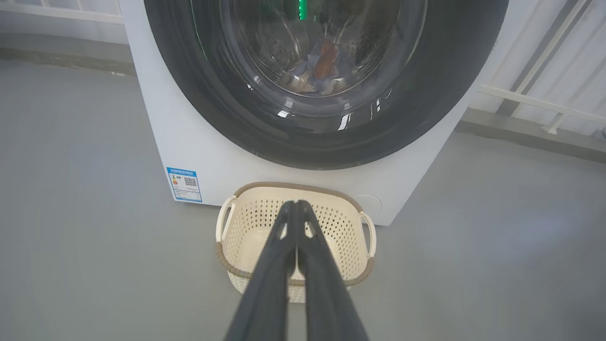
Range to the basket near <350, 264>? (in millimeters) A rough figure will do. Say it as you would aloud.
four hundred seventy-seven millimetres
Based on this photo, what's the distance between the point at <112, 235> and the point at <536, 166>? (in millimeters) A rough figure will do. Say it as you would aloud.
one thousand six hundred eighty-five millimetres
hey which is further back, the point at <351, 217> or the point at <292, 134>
the point at <351, 217>
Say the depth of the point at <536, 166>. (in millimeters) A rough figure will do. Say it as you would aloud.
one thousand eighty-nine millimetres
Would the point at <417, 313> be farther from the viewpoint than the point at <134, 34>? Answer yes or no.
yes
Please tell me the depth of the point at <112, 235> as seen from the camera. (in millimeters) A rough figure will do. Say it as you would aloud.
five hundred one millimetres
